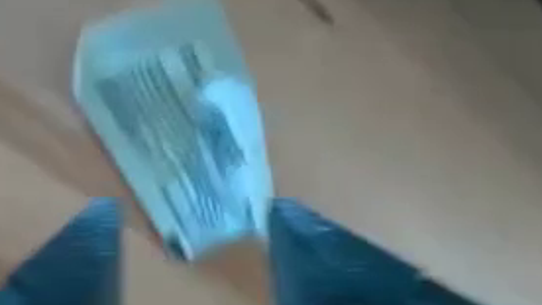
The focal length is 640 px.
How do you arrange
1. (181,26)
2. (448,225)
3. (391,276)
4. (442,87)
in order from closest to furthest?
(391,276), (181,26), (442,87), (448,225)

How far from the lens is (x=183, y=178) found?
0.148 meters

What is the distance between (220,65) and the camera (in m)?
0.136

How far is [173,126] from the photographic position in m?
0.140

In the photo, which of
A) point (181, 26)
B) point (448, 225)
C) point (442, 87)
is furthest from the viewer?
point (448, 225)

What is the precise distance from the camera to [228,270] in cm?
16.7

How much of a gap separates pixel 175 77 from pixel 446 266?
0.092 meters

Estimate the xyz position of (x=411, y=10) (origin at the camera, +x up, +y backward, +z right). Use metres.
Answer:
(0.030, -0.140, 0.028)

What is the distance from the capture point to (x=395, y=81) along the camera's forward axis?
5.84 inches

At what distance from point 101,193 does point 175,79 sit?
0.111 feet

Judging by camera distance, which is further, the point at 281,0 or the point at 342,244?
the point at 281,0

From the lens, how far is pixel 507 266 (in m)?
0.186

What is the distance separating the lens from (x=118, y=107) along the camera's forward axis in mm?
135

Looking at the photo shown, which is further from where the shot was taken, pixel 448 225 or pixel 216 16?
pixel 448 225

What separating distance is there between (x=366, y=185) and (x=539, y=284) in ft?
0.207

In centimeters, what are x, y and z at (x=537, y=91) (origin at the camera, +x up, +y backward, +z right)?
(1.4, -15.7, 5.8)

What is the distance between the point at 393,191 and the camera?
0.164 m

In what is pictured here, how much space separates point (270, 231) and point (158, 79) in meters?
0.047

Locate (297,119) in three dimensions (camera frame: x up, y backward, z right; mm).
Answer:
(8, -148, 5)

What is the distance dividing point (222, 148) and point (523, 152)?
72 millimetres

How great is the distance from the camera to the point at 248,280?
17.0cm

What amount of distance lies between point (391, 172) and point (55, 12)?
0.087 m
